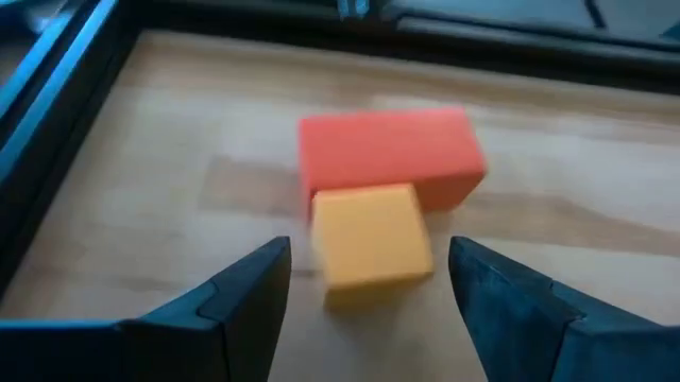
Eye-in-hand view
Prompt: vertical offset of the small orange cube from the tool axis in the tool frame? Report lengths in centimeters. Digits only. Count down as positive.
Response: -0.7

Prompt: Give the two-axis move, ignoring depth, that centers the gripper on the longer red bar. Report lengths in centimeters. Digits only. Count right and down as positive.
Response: (0.5, -2.8)

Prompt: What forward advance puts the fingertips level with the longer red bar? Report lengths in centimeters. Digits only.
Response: 1.8

